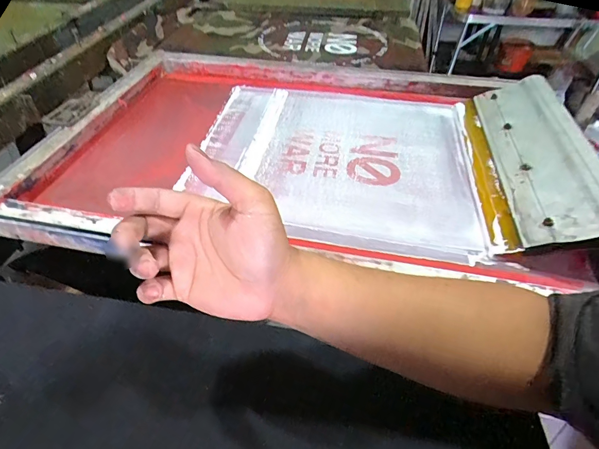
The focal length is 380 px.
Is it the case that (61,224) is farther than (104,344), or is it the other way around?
(61,224)

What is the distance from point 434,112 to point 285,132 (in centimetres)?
24.8

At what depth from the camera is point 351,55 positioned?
848 mm

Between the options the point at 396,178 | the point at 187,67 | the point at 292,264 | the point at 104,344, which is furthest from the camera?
the point at 187,67

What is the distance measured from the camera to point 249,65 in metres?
0.72

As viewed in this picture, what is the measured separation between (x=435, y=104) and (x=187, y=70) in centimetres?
46.0

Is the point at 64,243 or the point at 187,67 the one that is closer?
the point at 64,243

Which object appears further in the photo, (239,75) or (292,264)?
(239,75)

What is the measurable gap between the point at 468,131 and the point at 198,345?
478mm

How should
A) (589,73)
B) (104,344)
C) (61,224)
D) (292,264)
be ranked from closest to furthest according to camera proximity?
1. (292,264)
2. (104,344)
3. (61,224)
4. (589,73)

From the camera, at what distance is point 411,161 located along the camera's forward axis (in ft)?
1.73

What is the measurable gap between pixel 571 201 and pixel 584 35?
6.282 ft

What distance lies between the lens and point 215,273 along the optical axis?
0.24 metres

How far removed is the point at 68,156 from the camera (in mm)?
493

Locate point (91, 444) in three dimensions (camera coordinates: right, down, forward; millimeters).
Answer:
(-148, 157, 261)

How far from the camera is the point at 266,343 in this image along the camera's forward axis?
0.32m

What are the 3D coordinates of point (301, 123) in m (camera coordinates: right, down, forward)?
(0.002, -0.156, 0.590)

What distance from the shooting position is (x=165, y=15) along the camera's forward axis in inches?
38.47

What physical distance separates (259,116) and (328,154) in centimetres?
15.3

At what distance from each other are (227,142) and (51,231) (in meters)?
0.27

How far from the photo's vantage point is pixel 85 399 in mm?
281

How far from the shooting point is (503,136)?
52.5cm

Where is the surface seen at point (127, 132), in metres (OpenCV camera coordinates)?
(-0.266, -0.143, 0.571)
